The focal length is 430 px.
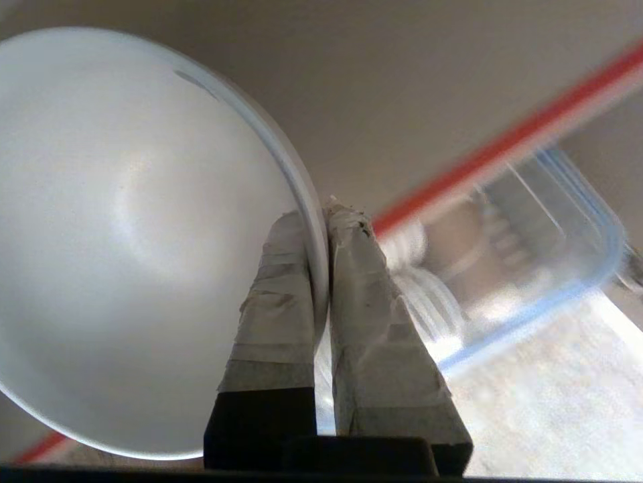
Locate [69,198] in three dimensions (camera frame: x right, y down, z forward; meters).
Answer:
(-0.088, -0.015, 0.144)

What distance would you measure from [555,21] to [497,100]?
0.121 ft

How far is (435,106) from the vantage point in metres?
0.19

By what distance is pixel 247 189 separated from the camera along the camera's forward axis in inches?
5.87

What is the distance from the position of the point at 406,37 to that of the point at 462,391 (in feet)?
1.80

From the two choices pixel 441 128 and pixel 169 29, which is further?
pixel 169 29

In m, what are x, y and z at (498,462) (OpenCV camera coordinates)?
(0.236, 0.297, 0.599)

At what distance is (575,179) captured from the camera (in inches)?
13.49

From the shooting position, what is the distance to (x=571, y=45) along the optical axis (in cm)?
17.6

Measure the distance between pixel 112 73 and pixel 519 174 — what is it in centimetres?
33.4

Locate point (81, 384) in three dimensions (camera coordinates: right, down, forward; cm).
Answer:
(-7.9, 4.7, 13.5)

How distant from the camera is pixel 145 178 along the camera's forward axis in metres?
0.15

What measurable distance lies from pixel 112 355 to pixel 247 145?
0.09 m

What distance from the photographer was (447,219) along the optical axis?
16.23 inches

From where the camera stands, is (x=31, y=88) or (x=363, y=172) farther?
(x=363, y=172)

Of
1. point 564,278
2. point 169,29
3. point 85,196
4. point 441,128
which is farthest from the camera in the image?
point 564,278

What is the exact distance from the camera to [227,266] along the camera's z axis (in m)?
0.16

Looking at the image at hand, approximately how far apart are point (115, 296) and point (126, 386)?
0.03m

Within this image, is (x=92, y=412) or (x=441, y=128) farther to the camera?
(x=441, y=128)

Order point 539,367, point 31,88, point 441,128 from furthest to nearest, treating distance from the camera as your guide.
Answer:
1. point 539,367
2. point 441,128
3. point 31,88

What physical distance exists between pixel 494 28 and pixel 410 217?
0.283 ft

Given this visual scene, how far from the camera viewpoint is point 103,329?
148 mm

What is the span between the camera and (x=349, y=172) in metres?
0.20
